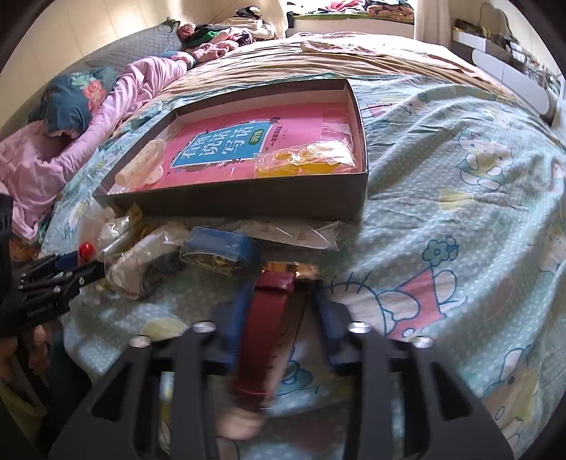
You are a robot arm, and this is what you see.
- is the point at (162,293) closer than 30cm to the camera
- Yes
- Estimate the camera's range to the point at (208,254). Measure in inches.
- Somewhere near 4.7in.
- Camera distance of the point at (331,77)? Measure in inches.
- Somewhere near 13.2in.
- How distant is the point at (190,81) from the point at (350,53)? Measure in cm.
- I get 62.9cm.
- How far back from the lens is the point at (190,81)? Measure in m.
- Looks like 0.683m.
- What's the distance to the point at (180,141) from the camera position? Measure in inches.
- Its depth is about 11.3in.
